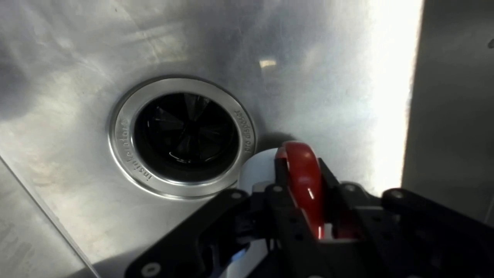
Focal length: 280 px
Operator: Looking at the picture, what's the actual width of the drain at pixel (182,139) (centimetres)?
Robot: Around 11.5 cm
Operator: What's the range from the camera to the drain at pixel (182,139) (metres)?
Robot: Around 0.263 m
